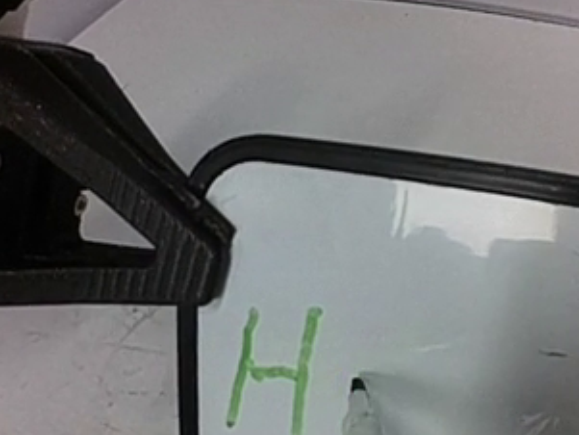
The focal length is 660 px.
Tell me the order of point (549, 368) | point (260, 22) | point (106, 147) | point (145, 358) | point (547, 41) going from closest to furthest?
point (549, 368), point (106, 147), point (145, 358), point (547, 41), point (260, 22)

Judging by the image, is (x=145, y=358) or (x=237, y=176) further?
(x=145, y=358)

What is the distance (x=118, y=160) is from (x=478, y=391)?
93 mm

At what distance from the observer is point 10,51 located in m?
0.15

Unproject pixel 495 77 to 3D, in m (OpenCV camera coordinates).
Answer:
(0.151, -0.106, 0.470)

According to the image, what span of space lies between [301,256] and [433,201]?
1.25 inches

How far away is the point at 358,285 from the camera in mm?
138

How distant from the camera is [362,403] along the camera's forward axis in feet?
0.44

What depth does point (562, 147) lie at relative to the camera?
404 millimetres

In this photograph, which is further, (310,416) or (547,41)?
(547,41)

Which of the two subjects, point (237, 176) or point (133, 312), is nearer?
point (237, 176)

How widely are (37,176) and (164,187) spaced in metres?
0.04

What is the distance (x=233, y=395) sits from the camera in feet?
0.50

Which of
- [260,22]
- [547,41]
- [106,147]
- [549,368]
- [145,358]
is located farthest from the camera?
[260,22]

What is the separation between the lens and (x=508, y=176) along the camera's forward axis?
0.12 metres

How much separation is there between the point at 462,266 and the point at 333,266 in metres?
0.03

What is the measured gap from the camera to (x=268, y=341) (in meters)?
0.15

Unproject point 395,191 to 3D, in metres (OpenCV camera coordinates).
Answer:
(0.021, -0.005, 0.131)

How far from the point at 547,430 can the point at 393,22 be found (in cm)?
48.6

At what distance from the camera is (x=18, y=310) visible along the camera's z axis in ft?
1.40

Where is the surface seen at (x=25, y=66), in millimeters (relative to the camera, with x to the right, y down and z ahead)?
(-63, -36, 147)

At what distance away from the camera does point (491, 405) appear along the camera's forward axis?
130 millimetres

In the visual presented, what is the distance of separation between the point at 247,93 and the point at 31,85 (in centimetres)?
39.2
